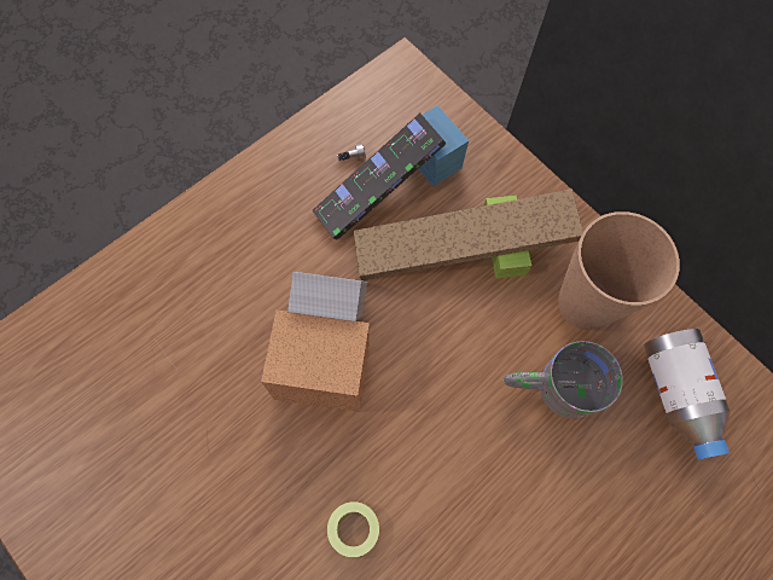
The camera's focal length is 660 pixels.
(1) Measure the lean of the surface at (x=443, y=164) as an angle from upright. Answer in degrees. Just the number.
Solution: 1
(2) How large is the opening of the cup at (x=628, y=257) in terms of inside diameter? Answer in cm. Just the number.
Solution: 9.0
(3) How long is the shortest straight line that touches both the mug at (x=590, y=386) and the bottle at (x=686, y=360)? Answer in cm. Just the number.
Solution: 4.8
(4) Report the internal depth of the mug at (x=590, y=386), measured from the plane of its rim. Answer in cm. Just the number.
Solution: 5.6
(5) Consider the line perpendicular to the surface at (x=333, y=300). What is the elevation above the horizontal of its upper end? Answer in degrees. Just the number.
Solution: 69
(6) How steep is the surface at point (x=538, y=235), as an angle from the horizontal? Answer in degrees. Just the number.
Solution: 11
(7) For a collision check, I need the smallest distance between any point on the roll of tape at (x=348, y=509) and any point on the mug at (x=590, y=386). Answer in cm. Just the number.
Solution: 18.3
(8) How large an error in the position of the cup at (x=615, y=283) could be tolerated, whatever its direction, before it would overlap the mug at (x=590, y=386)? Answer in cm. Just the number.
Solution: 2.5
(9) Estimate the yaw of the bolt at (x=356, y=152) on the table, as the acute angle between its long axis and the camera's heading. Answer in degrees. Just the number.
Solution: 69
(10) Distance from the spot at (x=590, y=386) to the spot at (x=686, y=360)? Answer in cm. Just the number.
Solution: 10.0
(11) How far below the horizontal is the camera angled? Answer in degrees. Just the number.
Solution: 70
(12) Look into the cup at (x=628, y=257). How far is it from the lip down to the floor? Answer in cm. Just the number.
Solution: 12.8
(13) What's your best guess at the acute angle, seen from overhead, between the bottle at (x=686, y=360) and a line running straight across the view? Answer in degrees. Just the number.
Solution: 79
